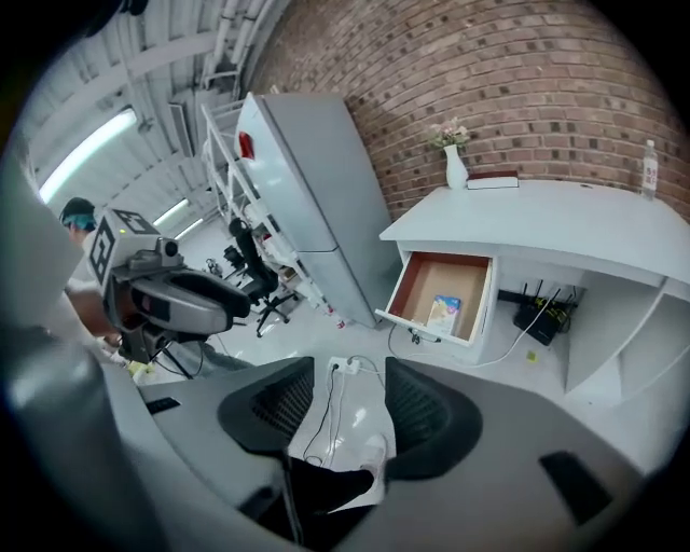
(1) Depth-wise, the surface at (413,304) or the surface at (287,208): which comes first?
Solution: the surface at (413,304)
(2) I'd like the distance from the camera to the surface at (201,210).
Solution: 175.6 in
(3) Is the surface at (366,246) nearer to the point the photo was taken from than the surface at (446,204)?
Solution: nope
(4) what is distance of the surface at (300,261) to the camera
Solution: 53.8 in
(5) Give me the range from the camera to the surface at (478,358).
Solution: 26.6 in
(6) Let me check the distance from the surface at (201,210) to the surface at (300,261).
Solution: 243.2 in
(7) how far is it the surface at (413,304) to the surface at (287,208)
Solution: 34.0 in
